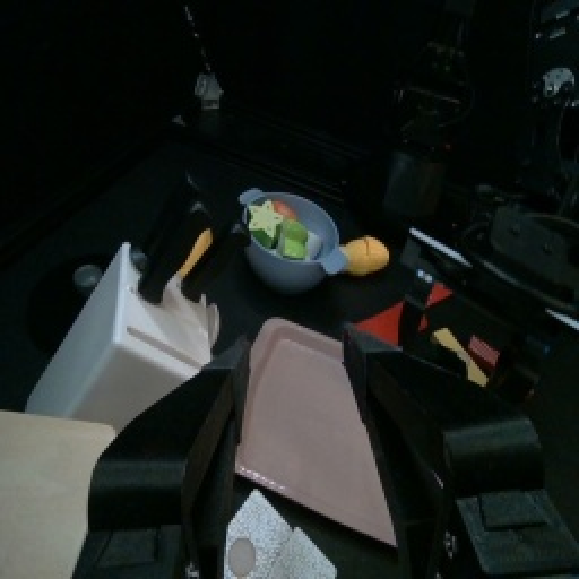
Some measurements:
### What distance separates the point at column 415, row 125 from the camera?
583 mm

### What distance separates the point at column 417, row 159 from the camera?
606 mm

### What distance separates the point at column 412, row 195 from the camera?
627 mm

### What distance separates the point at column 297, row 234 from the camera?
510 mm

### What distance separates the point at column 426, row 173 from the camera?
612 mm

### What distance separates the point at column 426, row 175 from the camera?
613 mm

